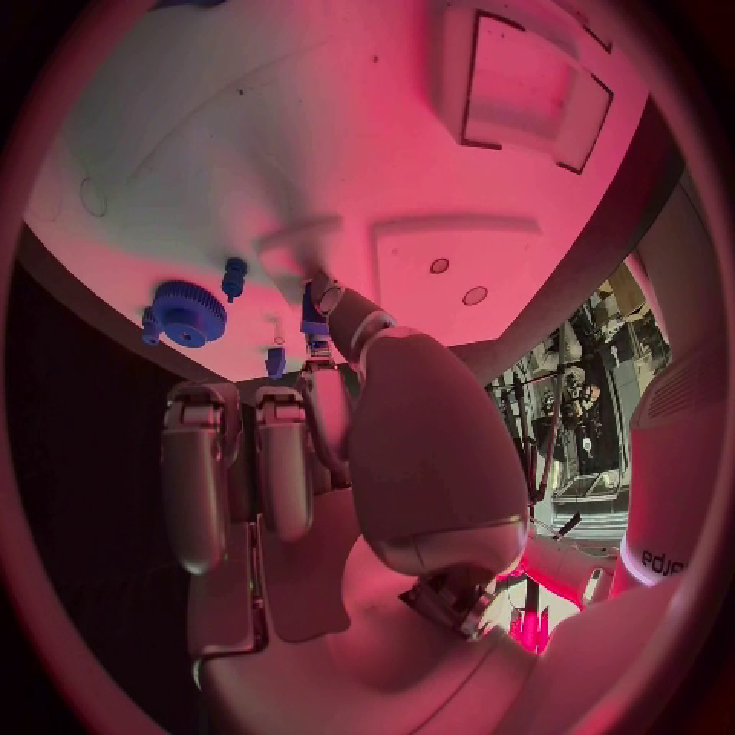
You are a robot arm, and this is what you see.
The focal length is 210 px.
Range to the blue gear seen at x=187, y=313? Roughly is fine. about 0.12 m
